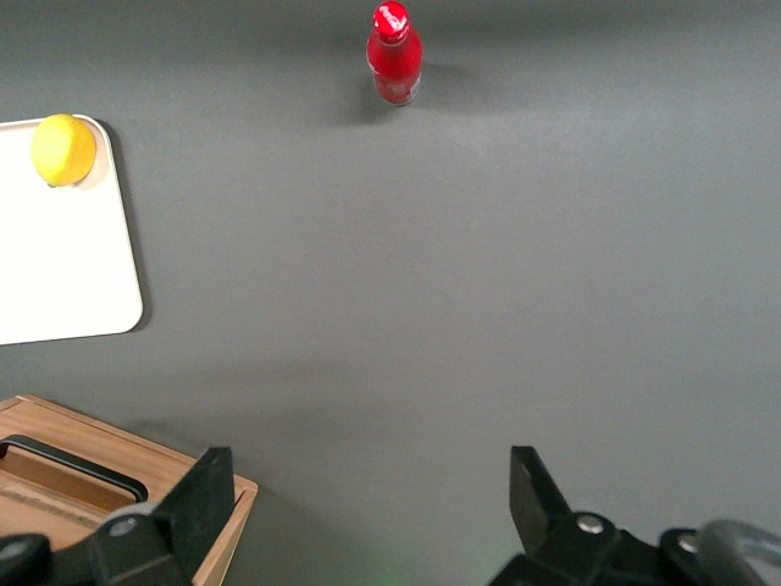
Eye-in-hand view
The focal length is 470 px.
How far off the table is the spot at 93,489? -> 10.4 cm.
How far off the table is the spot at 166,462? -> 3.4 cm.
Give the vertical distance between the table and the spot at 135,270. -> 0.0 cm.
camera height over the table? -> 57.2 cm.
